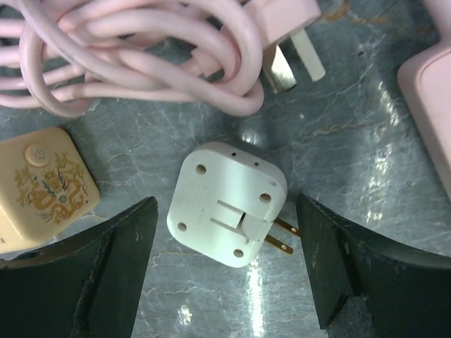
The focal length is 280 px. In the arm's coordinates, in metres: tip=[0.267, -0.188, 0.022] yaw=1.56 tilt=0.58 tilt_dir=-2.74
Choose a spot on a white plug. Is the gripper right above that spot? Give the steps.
White plug: pixel (227, 204)
Where the gripper would land: (226, 204)
Gap right in the image ≈ 0.001 m
Gap up in the image ≈ 0.001 m
Image right, in the arm's axes = (cos(yaw), sin(yaw)) = (cos(1.56), sin(1.56)) = (0.011, 1.000)
Image up, in the arm's axes = (-sin(yaw), cos(yaw)) = (-1.000, 0.011)
Move = gap right · image right + gap up · image up = 0.001 · (0.011, 1.000) + 0.001 · (-1.000, 0.011) = (-0.001, 0.001) m
Target = tip + move = (0.267, -0.188) + (-0.001, 0.001) = (0.266, -0.187) m
Distance to move = √((-0.001)² + 0.001²) = 0.001 m
Lined up (within 0.02 m)? 0.001 < 0.02, so yes
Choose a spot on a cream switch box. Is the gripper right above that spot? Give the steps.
Cream switch box: pixel (46, 186)
Where the gripper would land: (226, 204)
Gap right in the image ≈ -0.098 m
Gap up in the image ≈ 0.008 m
Image right, in the arm's axes = (cos(yaw), sin(yaw)) = (cos(1.56), sin(1.56)) = (0.011, 1.000)
Image up, in the arm's axes = (-sin(yaw), cos(yaw)) = (-1.000, 0.011)
Move = gap right · image right + gap up · image up = -0.098 · (0.011, 1.000) + 0.008 · (-1.000, 0.011) = (-0.009, -0.098) m
Target = tip + move = (0.267, -0.188) + (-0.009, -0.098) = (0.258, -0.286) m
Distance to move = √((-0.009)² + (-0.098)²) = 0.098 m
Lined up (within 0.02 m)? 0.098 ≥ 0.02, so no
